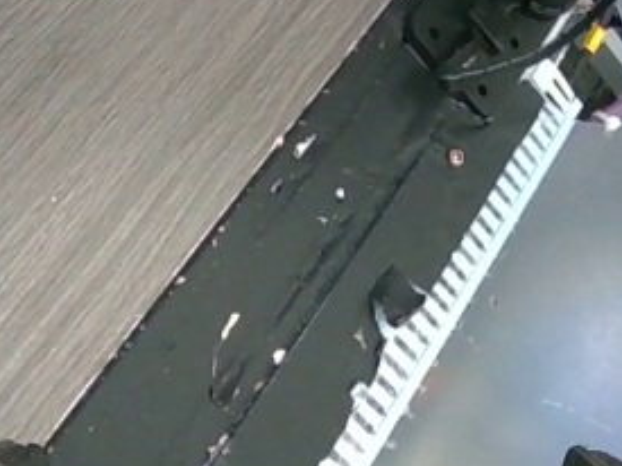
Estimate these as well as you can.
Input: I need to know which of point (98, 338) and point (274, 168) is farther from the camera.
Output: point (274, 168)
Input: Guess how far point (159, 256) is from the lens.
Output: 0.377 m
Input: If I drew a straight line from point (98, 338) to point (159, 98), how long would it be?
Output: 0.107 m
